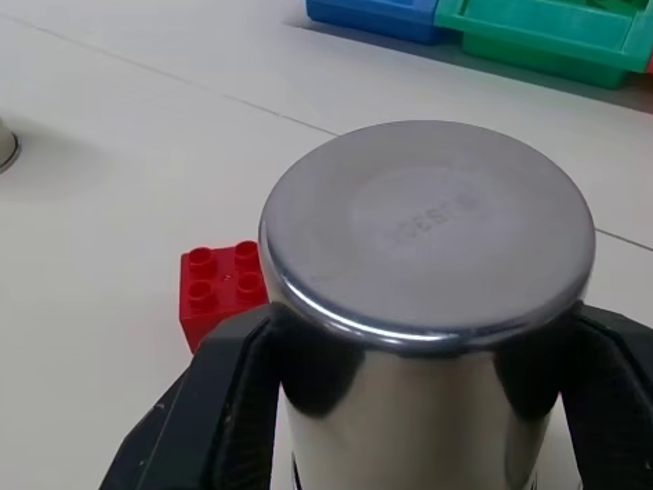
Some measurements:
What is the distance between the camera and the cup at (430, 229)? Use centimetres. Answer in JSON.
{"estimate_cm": 8.4}
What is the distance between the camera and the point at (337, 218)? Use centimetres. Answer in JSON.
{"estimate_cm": 8.6}
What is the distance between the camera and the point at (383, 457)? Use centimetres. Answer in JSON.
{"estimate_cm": 8.3}
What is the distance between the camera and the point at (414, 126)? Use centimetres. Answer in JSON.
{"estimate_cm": 10.5}
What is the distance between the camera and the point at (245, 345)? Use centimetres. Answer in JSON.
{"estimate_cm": 8.3}
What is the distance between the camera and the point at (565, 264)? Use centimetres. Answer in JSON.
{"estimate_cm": 7.5}
